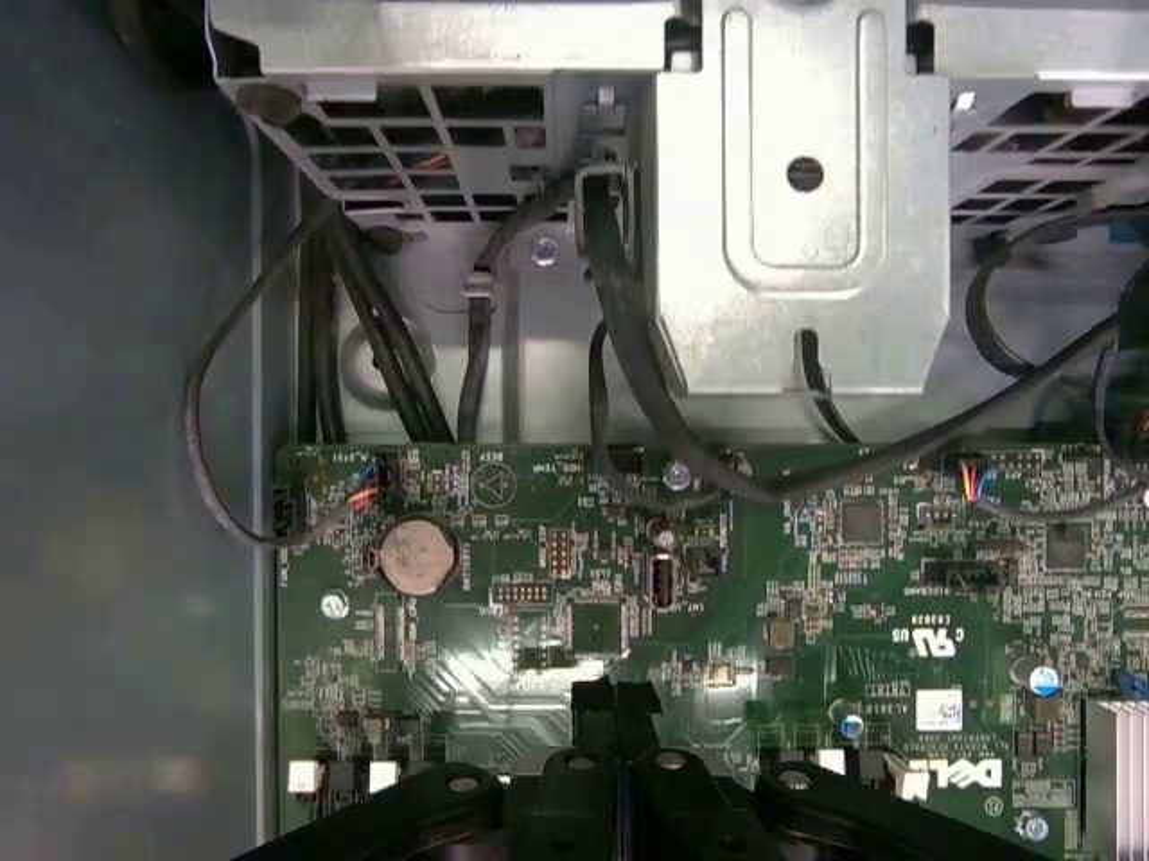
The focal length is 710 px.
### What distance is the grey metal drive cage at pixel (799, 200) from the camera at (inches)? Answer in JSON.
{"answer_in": 4.5}

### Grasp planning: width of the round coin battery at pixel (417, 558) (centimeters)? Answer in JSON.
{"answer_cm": 2.2}

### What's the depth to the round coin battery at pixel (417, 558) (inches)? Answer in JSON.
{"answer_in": 7.5}

